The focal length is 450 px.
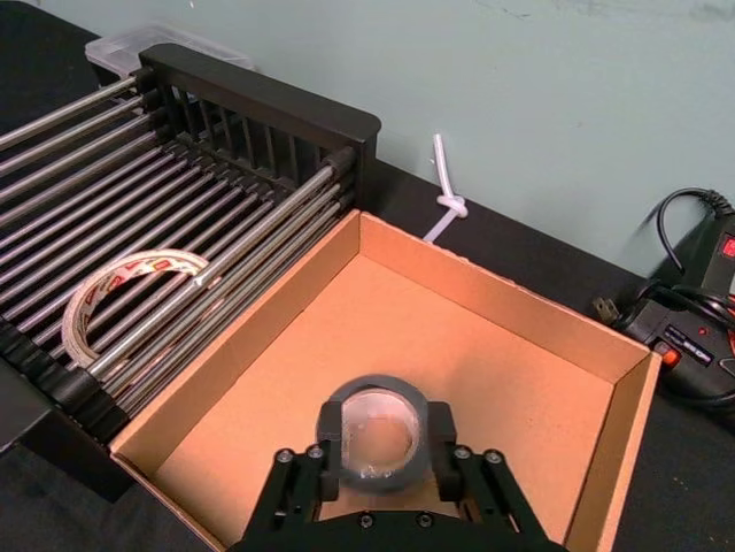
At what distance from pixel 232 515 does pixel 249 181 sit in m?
0.249

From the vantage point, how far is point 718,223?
26.5cm

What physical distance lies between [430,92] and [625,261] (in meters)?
0.194

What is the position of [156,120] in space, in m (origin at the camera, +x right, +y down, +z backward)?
(-0.180, -0.137, -0.379)

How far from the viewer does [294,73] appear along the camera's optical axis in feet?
1.376

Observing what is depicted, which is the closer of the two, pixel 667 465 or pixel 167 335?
pixel 167 335

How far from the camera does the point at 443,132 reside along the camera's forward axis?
360 mm

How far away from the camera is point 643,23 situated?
242 mm

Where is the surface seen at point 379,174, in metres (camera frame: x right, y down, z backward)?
(0.008, -0.096, -0.400)

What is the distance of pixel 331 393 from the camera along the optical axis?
0.260 m

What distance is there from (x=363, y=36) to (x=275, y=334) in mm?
241

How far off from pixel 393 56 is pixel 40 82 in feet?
1.381

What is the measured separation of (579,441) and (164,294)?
0.265 m

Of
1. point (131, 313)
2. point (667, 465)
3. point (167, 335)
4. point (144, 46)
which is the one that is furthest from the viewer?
point (144, 46)

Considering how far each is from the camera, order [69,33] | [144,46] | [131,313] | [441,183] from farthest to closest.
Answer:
[69,33] > [144,46] > [441,183] > [131,313]

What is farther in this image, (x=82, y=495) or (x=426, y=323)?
(x=426, y=323)

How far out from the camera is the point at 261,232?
238 mm

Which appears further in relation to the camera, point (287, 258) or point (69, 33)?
point (69, 33)

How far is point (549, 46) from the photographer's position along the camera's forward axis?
0.276m

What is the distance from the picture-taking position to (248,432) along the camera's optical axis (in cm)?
24.4

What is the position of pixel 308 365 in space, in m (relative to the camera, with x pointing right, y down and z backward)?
(-0.037, 0.049, -0.271)

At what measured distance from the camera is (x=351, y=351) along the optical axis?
0.915 feet

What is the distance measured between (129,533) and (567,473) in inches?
8.65
